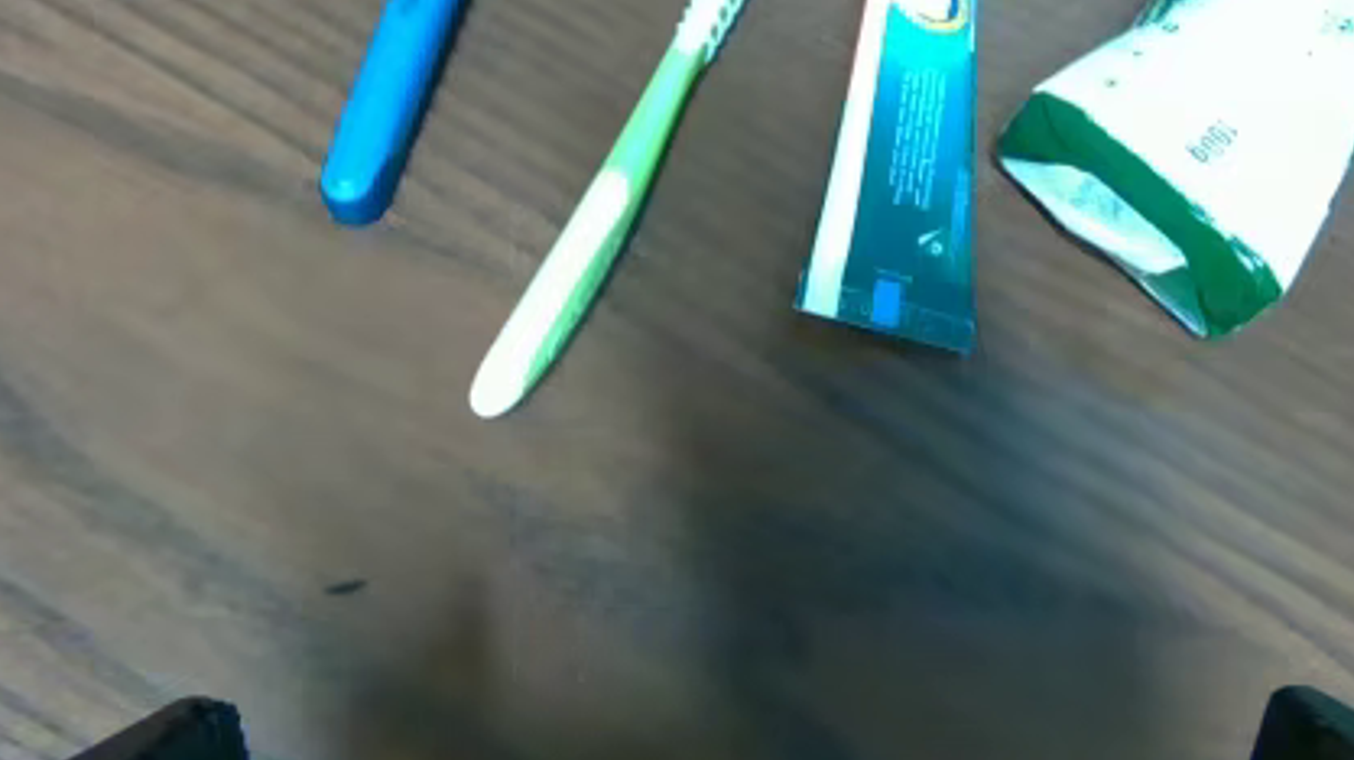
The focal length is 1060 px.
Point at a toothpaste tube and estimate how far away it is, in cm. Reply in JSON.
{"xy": [888, 274], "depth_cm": 19.1}
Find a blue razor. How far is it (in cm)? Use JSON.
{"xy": [417, 34], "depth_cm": 19.4}
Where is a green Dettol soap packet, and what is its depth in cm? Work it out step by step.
Pixel: (1183, 144)
Endpoints: (1137, 22), (1339, 186)
Size in the image = sqrt((1339 - 1137)**2 + (186 - 22)**2) = 260 px
Actual size ~ 4.7 cm
Depth = focal length * actual size / size in the image = 1060 * 4.7 / 260 = 19.2 cm
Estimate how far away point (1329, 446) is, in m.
0.199
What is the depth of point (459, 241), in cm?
19.1
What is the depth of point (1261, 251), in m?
0.181
